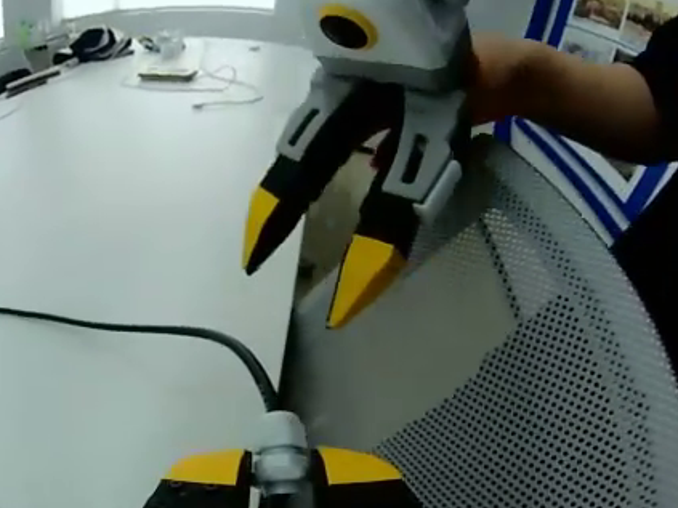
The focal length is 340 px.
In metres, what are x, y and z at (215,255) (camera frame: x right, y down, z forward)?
(-0.132, 0.000, 0.349)

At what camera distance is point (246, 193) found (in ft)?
1.464

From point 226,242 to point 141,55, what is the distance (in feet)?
3.946

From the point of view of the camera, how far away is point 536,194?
0.174m

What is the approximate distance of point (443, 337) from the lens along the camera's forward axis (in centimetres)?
19.7

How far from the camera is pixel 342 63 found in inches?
6.29

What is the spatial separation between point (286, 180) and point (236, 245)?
21.1 cm

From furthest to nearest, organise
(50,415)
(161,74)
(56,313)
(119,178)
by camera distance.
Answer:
(161,74) → (119,178) → (56,313) → (50,415)

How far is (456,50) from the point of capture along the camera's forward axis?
0.128m

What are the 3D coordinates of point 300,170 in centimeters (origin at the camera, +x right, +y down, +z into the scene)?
(-1.9, -4.5, 17.8)

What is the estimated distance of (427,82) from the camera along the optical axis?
0.141m

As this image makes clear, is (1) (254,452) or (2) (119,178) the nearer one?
(1) (254,452)

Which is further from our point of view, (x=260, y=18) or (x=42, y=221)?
(x=260, y=18)

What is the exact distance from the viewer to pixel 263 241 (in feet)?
0.606

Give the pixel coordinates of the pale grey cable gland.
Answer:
[279,447]

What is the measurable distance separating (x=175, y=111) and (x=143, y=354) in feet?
1.860

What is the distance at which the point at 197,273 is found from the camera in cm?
32.6

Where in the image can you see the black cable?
(98, 327)

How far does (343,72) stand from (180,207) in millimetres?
304
